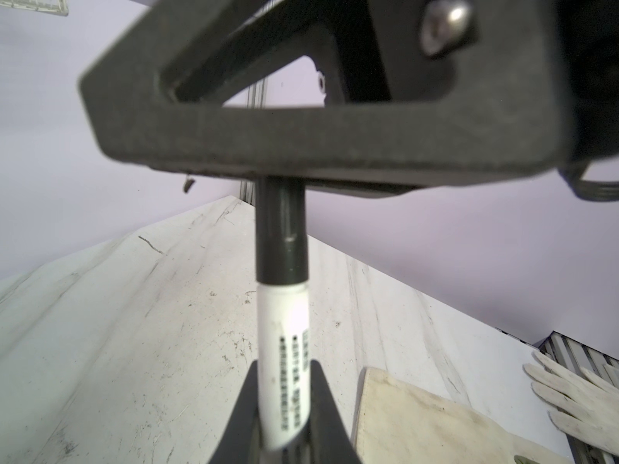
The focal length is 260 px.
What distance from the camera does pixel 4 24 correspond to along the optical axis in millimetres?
251

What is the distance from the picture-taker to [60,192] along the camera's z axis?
1.151 ft

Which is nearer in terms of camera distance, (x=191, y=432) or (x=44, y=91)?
(x=191, y=432)

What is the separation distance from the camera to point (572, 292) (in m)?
0.50

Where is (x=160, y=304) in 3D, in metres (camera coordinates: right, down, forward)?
(-0.214, 0.097, 0.358)

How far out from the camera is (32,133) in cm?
30.1

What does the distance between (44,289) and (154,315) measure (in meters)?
0.15

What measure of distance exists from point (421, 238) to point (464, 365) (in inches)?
9.23

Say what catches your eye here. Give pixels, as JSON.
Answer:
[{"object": "black pen cap", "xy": [281, 233]}]

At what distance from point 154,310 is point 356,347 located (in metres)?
0.29

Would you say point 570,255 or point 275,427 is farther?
point 570,255

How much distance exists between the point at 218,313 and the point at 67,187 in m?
0.28

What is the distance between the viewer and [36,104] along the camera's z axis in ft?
0.97

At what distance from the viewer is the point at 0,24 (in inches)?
9.79

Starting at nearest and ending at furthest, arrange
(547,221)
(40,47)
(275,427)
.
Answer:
(275,427)
(40,47)
(547,221)

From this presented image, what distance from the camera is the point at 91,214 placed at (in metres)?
0.40

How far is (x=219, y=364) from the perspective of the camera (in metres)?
0.31

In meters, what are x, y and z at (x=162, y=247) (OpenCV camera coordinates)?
(-0.268, 0.026, 0.453)
